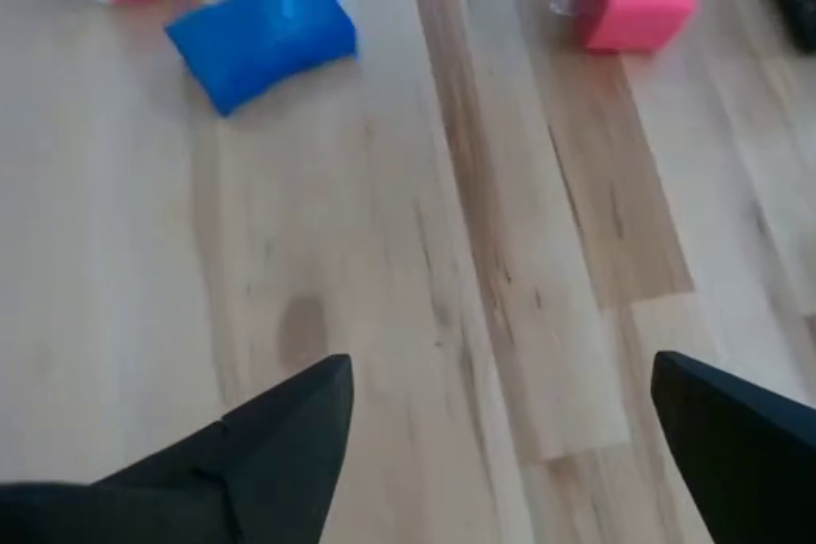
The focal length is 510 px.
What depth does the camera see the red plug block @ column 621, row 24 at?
21.4 centimeters
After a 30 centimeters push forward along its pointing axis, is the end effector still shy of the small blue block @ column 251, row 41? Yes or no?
No
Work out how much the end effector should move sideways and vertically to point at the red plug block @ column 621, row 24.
Right 5.5 centimeters and up 8.4 centimeters
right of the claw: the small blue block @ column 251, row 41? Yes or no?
No
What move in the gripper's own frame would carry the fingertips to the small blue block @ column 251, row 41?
Left 9.1 centimeters, up 7.5 centimeters and forward 11.4 centimeters
